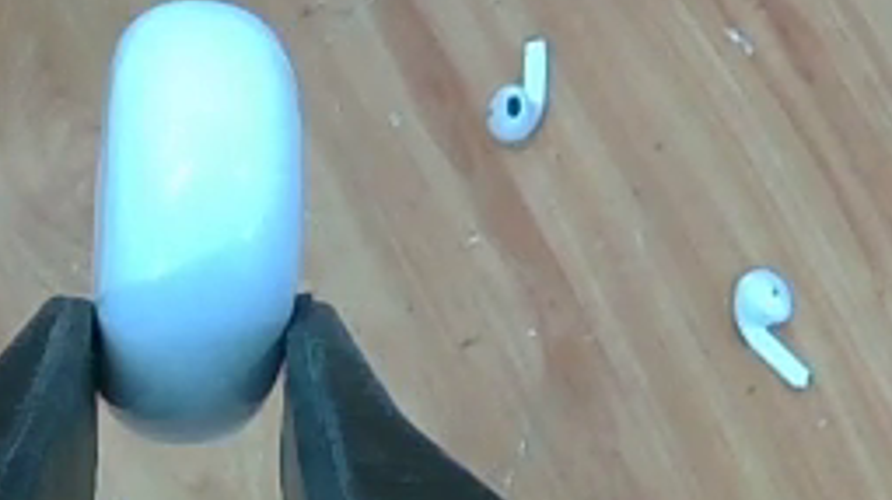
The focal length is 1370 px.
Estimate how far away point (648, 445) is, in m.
0.362
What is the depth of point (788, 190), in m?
0.380
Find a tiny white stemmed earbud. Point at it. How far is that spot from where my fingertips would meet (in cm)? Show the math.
Where the fingertips would meet: at (193, 338), depth ≈ 14.9 cm
Tiny white stemmed earbud: at (764, 291), depth ≈ 36.6 cm
Ahead = object depth − fingertip depth = 36.6 − 14.9 = 21.7 cm
Right of the fingertips ≈ 14.5 cm
Down from the fingertips ≈ 1.6 cm
Distance = √(ahead² + right² + down²) = √(21.7² + 14.5² + 1.6²) = 26.1 cm
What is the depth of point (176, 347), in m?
0.134
